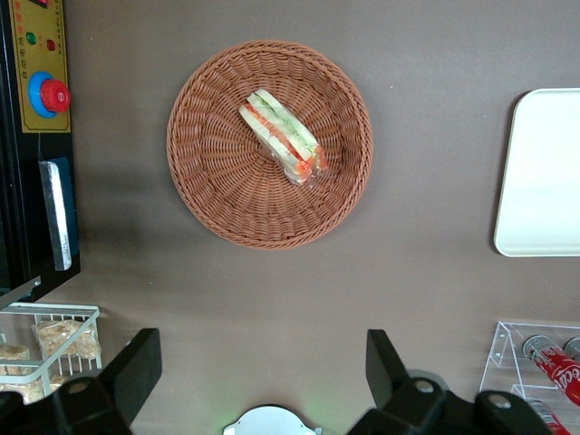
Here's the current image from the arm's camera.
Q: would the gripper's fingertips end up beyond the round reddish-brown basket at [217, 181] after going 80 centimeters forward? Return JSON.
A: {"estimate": true}
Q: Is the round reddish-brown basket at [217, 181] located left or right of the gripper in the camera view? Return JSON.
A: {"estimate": "left"}
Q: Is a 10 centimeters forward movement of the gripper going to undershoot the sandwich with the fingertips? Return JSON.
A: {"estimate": true}
